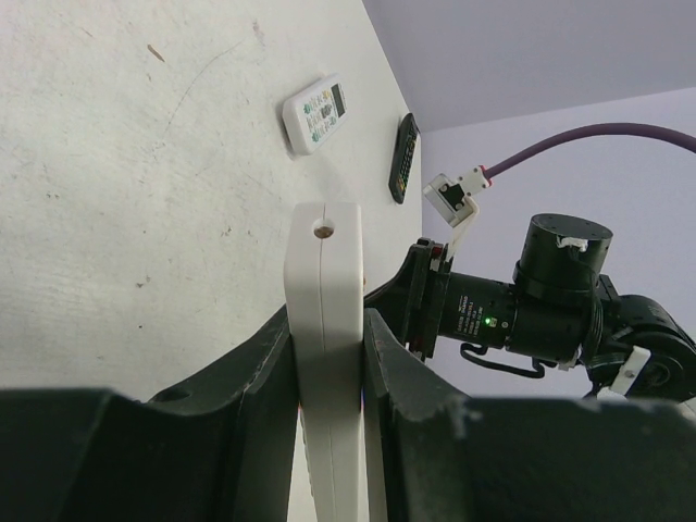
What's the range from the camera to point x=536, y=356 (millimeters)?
about 340 mm

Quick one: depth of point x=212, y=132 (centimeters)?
about 28.4 cm

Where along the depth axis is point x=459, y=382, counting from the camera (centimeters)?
about 83.0 cm

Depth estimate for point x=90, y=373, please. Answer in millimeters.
about 193 mm

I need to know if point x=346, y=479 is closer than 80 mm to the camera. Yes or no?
no

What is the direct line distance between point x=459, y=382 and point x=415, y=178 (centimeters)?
about 41.8 cm

